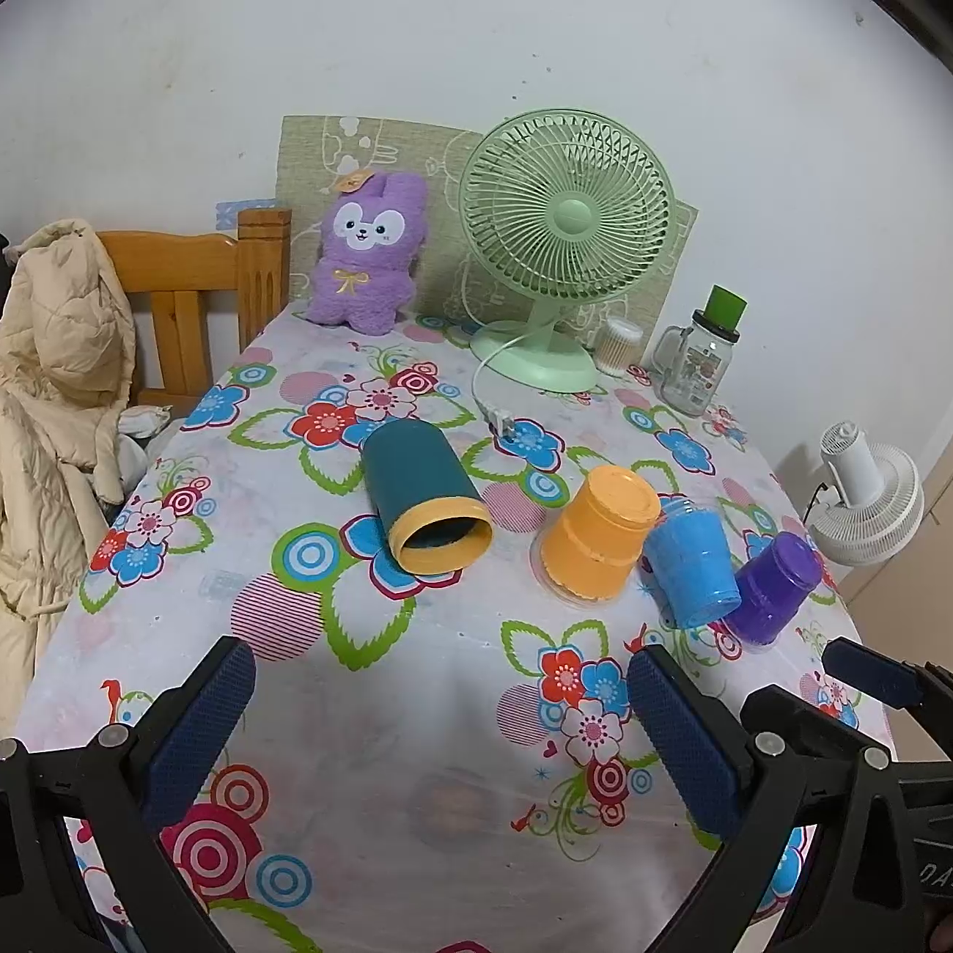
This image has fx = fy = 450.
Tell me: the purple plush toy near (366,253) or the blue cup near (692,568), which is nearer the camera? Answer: The blue cup, by the look of it.
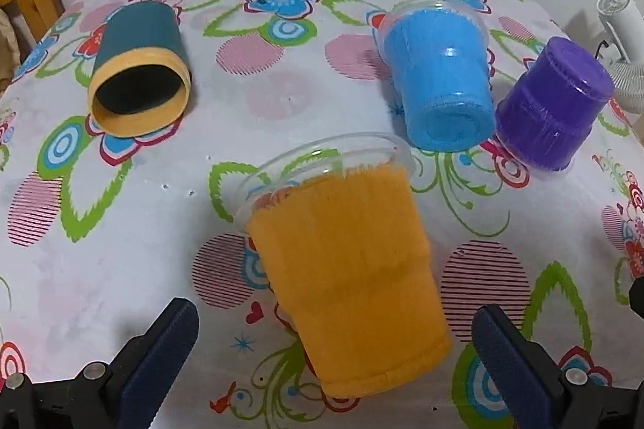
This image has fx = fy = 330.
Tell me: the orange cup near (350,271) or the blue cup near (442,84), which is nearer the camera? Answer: The orange cup, by the look of it.
